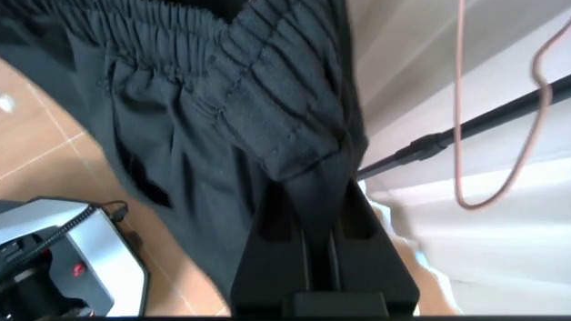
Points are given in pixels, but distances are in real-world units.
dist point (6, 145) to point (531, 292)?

About 178.2 cm.

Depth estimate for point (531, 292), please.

About 87.1 cm.

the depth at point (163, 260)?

About 106.9 cm.

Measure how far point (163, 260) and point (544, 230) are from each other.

About 116.2 cm.

